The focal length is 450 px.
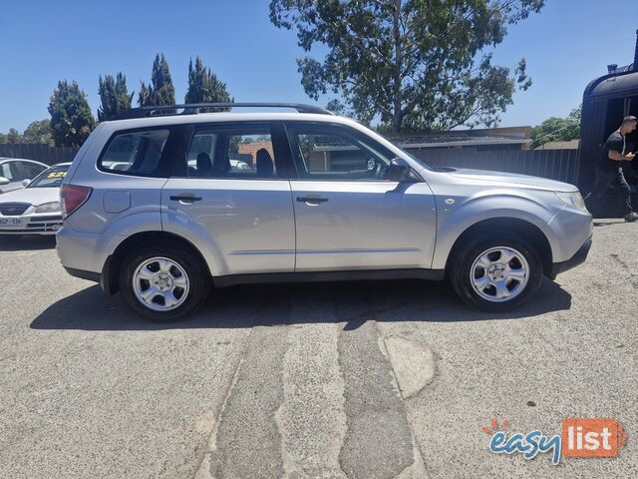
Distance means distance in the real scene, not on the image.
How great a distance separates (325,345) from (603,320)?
2425 millimetres

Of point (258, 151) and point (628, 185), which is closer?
point (258, 151)

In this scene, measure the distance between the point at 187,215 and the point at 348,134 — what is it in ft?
5.27

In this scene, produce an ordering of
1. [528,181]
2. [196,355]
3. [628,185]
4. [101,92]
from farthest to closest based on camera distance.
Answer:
1. [101,92]
2. [628,185]
3. [528,181]
4. [196,355]

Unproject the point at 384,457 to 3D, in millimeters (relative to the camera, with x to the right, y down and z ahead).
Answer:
(335, 1119, 2336)

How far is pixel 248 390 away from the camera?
3.00 m

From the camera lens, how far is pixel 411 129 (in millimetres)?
28656

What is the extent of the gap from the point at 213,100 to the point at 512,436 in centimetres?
3725

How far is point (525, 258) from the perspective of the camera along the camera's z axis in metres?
4.06

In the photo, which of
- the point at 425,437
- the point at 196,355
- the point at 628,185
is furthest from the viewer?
the point at 628,185

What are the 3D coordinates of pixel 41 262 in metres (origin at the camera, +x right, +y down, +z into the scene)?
(-4.12, 0.35, 6.74)

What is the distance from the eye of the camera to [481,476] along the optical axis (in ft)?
7.22

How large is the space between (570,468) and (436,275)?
6.80 feet

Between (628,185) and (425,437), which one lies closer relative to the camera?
(425,437)

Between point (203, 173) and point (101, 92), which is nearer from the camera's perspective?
point (203, 173)

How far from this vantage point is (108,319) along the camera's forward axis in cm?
432

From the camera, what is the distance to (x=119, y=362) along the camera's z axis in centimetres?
345

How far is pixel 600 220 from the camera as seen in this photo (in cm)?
853

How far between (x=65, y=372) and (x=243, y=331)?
1362mm

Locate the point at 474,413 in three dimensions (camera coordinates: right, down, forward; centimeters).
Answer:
(91, 103, 268)

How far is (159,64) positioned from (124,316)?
115 ft

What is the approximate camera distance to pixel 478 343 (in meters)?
3.56

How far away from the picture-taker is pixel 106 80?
3234 cm
